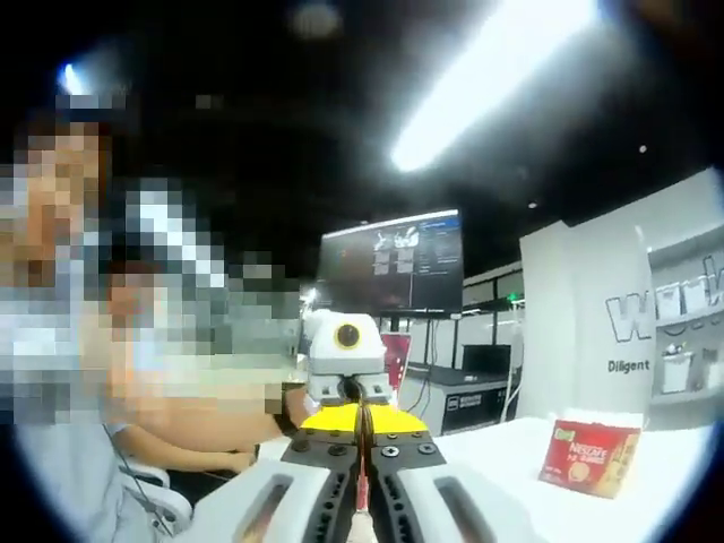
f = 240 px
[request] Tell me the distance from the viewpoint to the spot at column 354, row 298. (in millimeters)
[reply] About 881 millimeters.
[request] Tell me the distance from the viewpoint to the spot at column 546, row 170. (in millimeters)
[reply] About 1517 millimeters.
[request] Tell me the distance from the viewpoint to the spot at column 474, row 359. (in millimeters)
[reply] About 3384 millimeters.
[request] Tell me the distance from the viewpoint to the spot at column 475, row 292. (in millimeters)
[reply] About 4156 millimeters.
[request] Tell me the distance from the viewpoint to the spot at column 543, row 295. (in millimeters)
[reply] About 2179 millimeters.
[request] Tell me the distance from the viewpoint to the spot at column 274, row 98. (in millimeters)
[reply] About 1312 millimeters.
